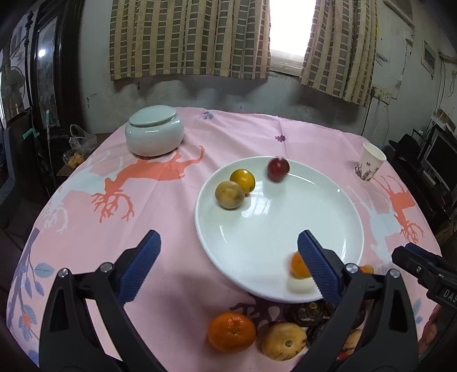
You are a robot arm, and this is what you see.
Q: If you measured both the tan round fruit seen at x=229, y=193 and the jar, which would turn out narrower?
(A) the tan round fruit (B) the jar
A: A
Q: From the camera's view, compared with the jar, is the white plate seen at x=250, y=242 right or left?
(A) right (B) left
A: A
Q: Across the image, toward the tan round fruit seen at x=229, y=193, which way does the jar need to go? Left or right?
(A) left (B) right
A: B
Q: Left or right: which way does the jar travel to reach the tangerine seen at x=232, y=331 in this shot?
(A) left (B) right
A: B
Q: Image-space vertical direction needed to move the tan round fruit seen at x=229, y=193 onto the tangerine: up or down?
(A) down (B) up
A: A
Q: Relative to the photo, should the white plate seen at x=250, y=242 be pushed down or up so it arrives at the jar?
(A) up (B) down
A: A
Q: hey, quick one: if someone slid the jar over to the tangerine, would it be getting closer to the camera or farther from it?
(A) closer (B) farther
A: A
